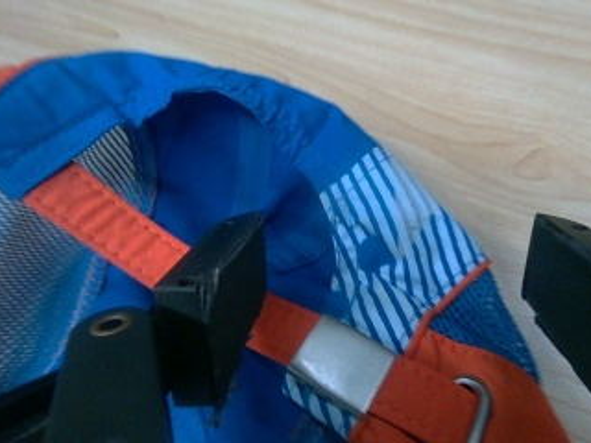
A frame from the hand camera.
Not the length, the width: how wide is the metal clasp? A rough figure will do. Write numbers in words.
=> two centimetres
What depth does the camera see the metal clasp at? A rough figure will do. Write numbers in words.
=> nine centimetres
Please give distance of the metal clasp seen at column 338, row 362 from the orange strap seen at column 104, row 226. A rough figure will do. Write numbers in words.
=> six centimetres
